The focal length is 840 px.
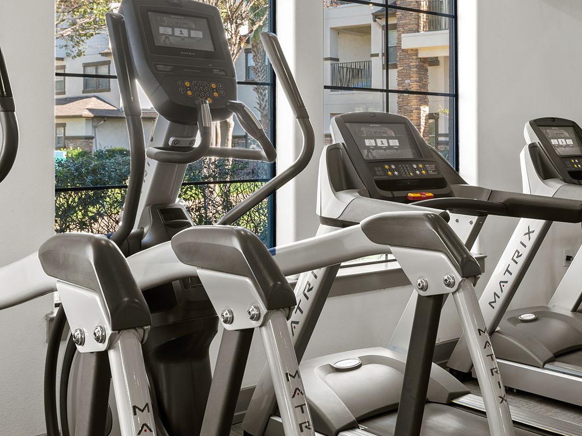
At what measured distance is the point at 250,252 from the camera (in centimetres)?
166

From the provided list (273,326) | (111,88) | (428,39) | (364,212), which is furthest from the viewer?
(428,39)

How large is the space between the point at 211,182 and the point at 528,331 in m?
1.72

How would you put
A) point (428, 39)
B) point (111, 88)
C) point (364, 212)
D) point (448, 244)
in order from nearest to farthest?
point (448, 244)
point (364, 212)
point (111, 88)
point (428, 39)

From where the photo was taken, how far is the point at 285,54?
4.03 metres

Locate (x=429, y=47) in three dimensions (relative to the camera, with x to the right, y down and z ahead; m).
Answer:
(0.81, -1.00, 4.83)

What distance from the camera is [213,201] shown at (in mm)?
4063

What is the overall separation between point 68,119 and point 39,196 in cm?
51

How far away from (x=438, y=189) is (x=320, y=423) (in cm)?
99

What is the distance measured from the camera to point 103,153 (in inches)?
148

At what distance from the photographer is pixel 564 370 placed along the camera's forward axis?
3.83 meters

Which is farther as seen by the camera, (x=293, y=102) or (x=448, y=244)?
(x=293, y=102)

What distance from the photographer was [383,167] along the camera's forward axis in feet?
10.5

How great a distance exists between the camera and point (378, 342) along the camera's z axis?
4.34m

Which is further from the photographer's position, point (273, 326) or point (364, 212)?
point (364, 212)

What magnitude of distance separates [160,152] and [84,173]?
137cm

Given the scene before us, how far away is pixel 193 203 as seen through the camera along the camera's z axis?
4.02 m

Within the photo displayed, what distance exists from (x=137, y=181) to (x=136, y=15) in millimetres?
475

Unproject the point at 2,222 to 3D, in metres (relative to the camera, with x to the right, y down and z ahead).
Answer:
(-1.04, 0.01, 3.18)

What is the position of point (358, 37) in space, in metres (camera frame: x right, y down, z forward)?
(0.37, -1.00, 4.57)

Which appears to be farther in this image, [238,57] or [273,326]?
[238,57]

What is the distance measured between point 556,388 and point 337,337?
1.06m

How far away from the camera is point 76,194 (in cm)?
370
